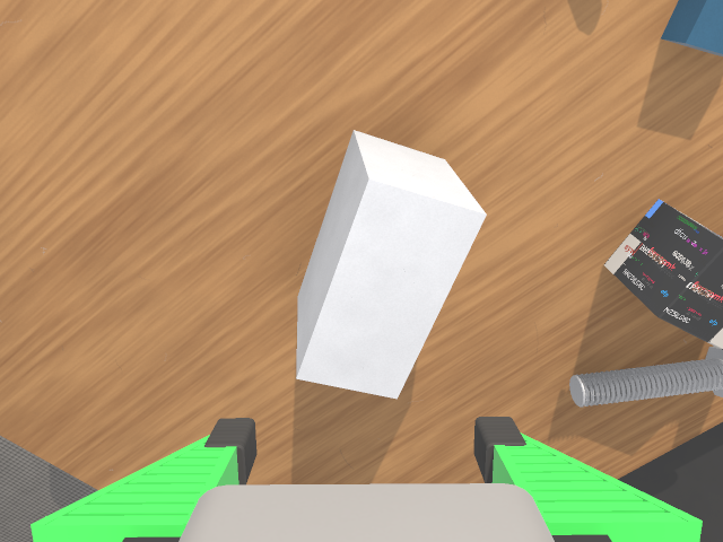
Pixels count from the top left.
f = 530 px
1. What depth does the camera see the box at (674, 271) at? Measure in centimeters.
approximately 25.6 centimetres
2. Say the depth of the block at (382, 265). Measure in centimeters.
approximately 20.9 centimetres
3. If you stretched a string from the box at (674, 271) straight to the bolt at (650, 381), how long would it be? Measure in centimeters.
approximately 9.5 centimetres
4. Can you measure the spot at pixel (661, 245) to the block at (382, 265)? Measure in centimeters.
approximately 15.7 centimetres
